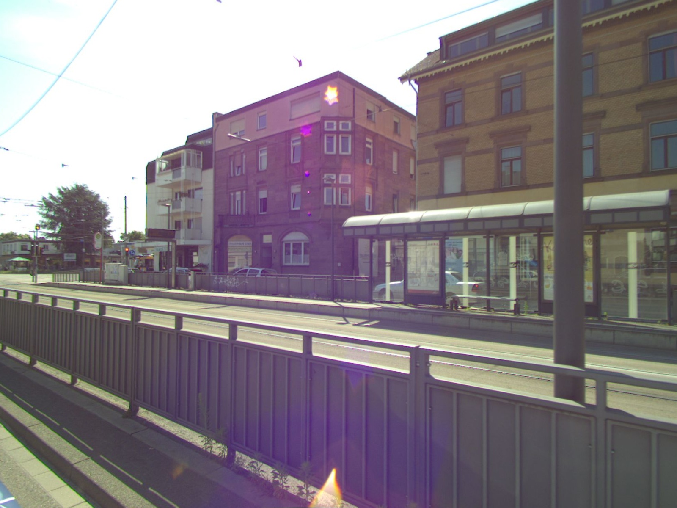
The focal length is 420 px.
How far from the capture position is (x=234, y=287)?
795 inches

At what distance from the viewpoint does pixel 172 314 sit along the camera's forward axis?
44.7 feet

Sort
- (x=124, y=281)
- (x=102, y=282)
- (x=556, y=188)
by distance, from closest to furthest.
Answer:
(x=556, y=188) < (x=124, y=281) < (x=102, y=282)

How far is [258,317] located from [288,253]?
1880 centimetres

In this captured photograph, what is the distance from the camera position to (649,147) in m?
18.9

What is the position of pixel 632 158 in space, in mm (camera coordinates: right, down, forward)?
(12634, -3982, 19215)

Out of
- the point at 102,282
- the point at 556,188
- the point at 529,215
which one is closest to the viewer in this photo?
the point at 529,215

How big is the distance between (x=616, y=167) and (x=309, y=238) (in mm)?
17878

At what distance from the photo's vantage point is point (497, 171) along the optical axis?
22538 millimetres

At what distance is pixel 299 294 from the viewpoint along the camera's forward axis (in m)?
17.6

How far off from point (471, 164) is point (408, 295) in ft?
38.6

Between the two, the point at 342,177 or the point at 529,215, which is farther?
the point at 342,177

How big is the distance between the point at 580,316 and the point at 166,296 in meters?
16.7

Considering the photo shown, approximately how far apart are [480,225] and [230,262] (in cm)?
2631

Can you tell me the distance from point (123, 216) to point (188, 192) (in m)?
7.52

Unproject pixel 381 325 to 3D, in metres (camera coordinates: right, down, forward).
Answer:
(1.17, 1.90, 11.67)

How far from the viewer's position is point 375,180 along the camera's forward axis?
32304 mm

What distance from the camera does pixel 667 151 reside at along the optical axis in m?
21.1

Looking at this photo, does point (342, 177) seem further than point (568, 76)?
Yes

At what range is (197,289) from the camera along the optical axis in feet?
72.0

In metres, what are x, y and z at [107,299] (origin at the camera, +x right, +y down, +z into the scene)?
(-11.19, 2.15, 19.68)

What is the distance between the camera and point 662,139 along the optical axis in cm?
2330

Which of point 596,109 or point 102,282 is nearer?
point 596,109
